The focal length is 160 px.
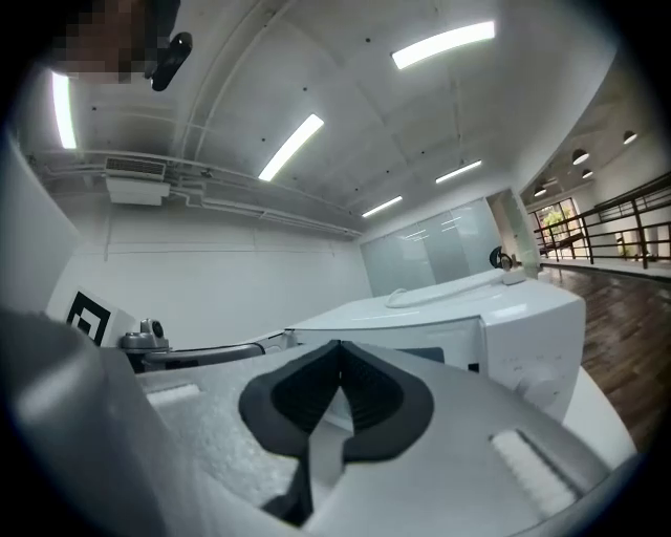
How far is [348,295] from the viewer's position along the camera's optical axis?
14.548ft

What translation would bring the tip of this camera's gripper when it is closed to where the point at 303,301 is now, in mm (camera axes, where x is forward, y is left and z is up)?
(3206, 753, -753)

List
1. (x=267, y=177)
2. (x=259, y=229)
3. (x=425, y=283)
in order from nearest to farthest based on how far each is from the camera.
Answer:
1. (x=267, y=177)
2. (x=259, y=229)
3. (x=425, y=283)

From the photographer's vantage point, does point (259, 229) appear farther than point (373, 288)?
No

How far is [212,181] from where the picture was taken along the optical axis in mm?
1920

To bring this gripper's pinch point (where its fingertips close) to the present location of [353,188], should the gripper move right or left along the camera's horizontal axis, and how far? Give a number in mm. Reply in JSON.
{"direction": "right", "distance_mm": 415}

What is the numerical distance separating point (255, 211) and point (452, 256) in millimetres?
4748

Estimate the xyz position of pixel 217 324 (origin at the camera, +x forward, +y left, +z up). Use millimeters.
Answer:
(2001, 1863, -931)

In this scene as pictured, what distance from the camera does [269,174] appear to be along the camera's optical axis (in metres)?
1.859

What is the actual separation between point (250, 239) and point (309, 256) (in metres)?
1.454

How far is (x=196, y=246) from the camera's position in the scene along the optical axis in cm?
206.1

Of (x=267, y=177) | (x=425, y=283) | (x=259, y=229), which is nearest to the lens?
(x=267, y=177)

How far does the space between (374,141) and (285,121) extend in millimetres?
1705

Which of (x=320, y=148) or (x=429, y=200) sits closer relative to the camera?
(x=320, y=148)

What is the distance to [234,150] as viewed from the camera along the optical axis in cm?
197.8

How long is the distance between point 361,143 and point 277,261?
2.893m

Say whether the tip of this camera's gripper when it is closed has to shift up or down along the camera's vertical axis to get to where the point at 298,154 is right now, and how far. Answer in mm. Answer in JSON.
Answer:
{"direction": "up", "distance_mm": 2092}

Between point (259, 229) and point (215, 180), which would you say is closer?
point (215, 180)

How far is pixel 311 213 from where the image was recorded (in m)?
3.916

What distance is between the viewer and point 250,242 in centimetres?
281.1

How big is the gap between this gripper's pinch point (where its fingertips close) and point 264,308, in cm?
297.0

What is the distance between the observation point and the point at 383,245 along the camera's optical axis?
5.036m

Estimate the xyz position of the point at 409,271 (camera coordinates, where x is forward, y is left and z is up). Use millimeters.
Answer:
(4531, -2118, -213)

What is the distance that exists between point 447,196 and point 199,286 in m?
5.858

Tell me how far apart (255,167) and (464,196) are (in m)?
5.018

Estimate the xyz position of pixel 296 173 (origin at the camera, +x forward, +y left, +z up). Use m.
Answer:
(3.042, 0.906, 1.921)

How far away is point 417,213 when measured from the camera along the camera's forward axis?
168.33 inches
